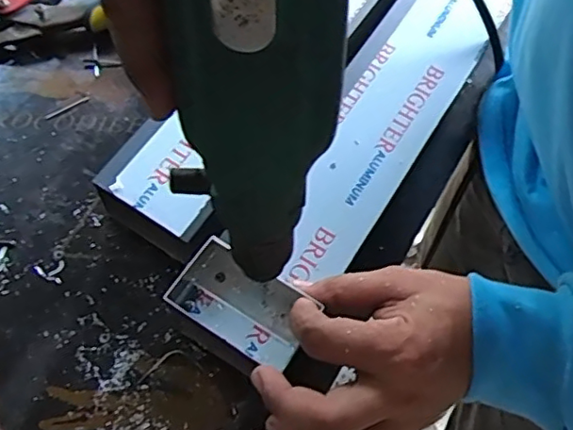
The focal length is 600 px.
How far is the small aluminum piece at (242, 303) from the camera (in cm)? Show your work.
Endpoints: (180, 272), (297, 348)
Real span ≈ 8.1 cm
Span in the image = sqrt((297 - 180)^2 + (348 - 272)^2) = 140 px
Depth = focal length * real span / span in the image = 600 * 8.1 / 140 = 34.7 cm
